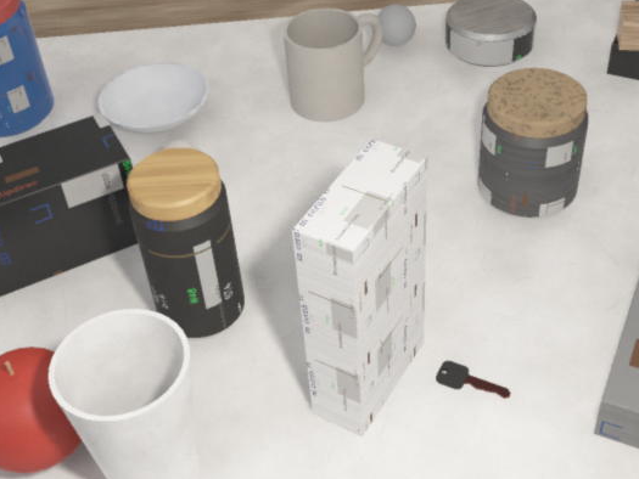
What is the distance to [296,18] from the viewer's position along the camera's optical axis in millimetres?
838

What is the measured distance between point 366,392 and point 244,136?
0.329 m

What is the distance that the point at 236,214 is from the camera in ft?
2.521

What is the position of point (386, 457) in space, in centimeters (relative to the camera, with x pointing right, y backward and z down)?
(4.2, -59.7, 13.7)

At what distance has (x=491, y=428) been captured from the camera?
1.995ft

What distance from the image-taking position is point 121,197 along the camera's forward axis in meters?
0.714

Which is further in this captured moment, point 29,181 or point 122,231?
point 122,231

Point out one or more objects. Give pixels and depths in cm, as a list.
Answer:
- jar (532, 141): 69.0 cm
- key (463, 377): 63.4 cm

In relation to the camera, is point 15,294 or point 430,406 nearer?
point 430,406

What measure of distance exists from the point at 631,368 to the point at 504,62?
38.6 centimetres

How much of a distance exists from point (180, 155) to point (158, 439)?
0.625ft

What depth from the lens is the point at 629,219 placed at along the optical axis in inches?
28.98

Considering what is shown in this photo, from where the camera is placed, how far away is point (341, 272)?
0.509 meters

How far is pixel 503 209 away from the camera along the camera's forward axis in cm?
74.1

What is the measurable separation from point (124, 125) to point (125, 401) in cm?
31.3

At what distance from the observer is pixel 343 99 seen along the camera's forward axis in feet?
2.743

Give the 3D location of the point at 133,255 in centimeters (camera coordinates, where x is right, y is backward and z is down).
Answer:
(-14.6, -74.1, 1.3)
